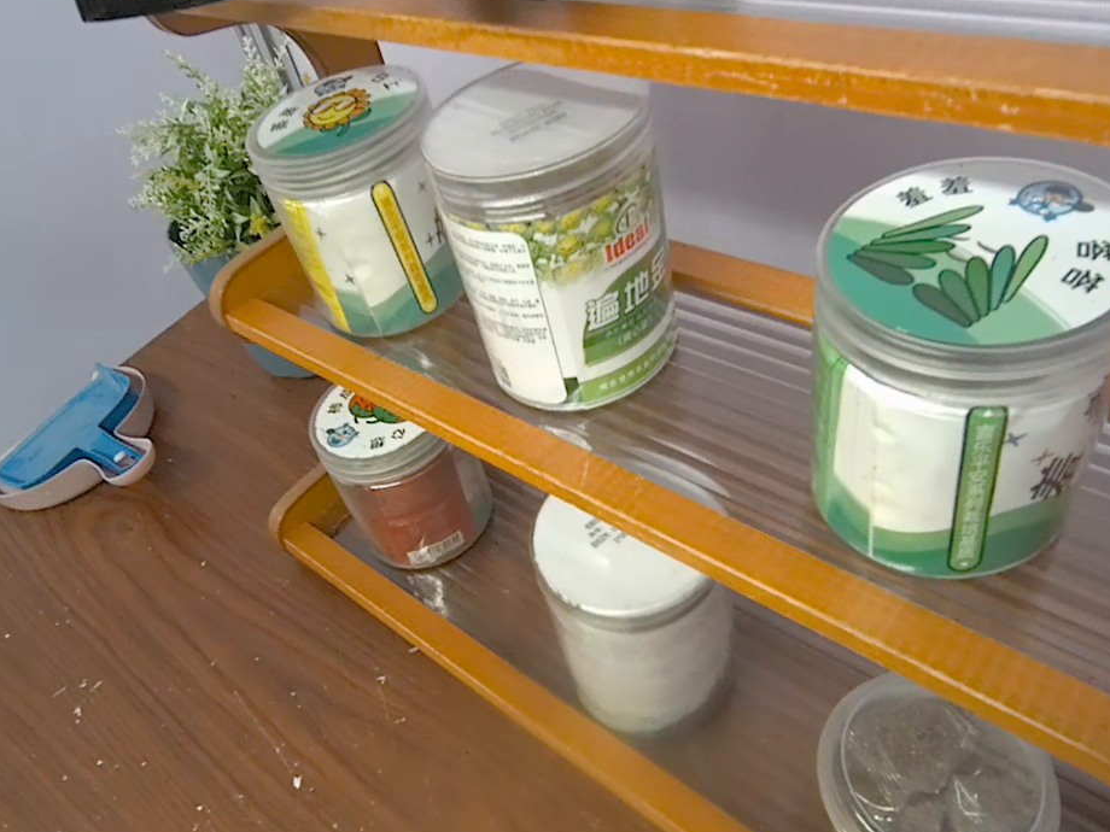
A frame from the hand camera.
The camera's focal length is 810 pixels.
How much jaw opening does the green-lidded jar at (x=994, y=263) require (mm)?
81
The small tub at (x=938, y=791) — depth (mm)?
296
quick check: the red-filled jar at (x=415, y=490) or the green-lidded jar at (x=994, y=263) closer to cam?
green-lidded jar
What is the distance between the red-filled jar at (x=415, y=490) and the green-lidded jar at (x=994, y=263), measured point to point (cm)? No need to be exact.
31
